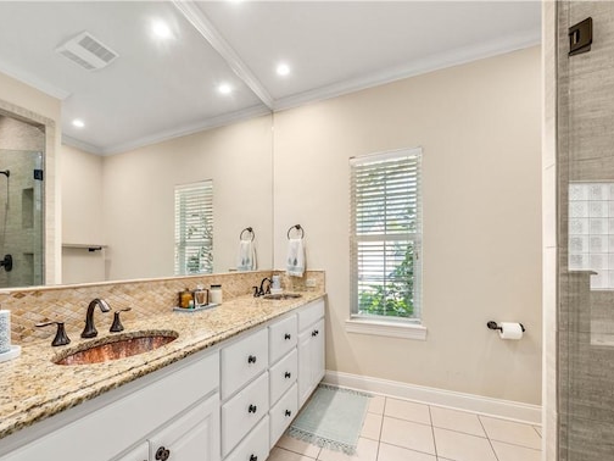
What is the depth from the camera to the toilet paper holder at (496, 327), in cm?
207.8
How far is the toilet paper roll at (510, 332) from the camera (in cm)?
199.2
